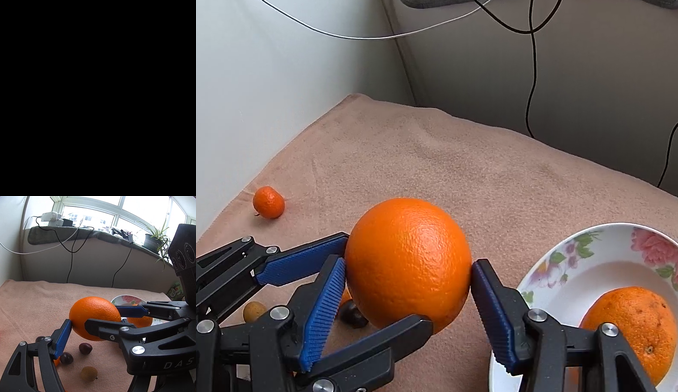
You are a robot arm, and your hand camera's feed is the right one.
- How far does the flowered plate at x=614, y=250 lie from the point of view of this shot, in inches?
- 6.2 in
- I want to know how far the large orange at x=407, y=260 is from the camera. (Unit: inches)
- 4.0 in
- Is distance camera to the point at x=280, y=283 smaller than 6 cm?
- no
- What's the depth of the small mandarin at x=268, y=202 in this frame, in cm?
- 25.6 cm
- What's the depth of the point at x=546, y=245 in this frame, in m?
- 0.196 m
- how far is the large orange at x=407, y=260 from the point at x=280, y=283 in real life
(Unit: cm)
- 8.0 cm
